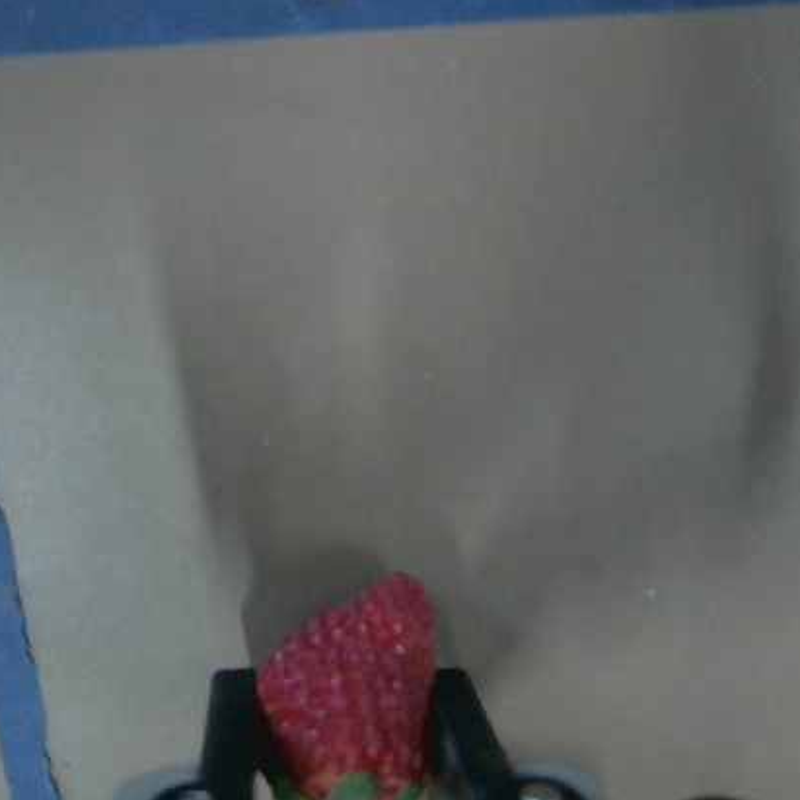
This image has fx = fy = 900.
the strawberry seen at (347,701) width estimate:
0.028 metres
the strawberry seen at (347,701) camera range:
0.138 metres
